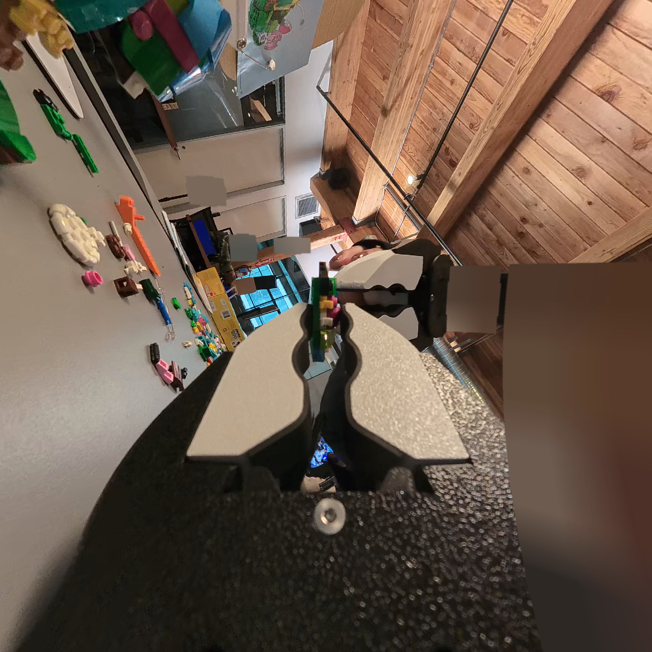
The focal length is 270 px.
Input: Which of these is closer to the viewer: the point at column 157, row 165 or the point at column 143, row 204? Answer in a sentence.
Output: Comparing the point at column 157, row 165 with the point at column 143, row 204, the nearer to the camera is the point at column 143, row 204.
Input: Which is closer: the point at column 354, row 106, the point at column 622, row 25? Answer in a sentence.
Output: Weighing the point at column 354, row 106 against the point at column 622, row 25 for camera distance, the nearer is the point at column 622, row 25.
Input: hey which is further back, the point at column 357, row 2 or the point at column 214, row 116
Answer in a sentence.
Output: Between the point at column 214, row 116 and the point at column 357, row 2, the one that lies farther from the camera is the point at column 214, row 116.
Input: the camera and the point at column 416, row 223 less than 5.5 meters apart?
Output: Yes
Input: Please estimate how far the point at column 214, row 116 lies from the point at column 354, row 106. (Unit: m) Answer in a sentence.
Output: The straight-line distance between the point at column 214, row 116 and the point at column 354, row 106 is 1.97 meters.
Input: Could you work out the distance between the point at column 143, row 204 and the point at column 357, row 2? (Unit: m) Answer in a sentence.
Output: The segment joining the point at column 143, row 204 and the point at column 357, row 2 has a length of 0.40 meters.
